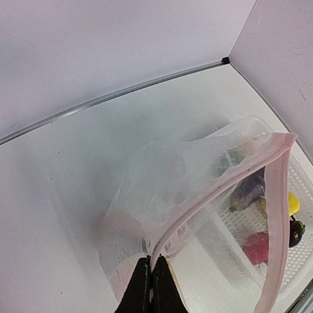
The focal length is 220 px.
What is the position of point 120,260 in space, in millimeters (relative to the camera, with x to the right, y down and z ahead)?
(-68, 198, 386)

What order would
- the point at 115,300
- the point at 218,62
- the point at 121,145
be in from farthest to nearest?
the point at 218,62
the point at 121,145
the point at 115,300

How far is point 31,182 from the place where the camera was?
434 millimetres

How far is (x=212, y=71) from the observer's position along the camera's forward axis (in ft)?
2.276

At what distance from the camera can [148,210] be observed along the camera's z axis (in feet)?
1.398

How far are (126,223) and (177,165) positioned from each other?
6.34 inches

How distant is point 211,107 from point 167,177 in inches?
10.95

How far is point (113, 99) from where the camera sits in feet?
1.873

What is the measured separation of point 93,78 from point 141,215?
0.345 meters

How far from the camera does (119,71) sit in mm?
540

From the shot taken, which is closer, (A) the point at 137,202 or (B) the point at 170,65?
(A) the point at 137,202

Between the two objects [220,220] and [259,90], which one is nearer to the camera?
[220,220]

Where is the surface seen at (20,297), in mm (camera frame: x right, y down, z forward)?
(-268, 283, 320)

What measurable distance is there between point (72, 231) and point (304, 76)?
740 millimetres

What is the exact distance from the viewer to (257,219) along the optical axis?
43.2 cm

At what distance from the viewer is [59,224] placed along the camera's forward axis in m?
0.407

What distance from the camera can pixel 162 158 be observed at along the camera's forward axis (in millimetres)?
490
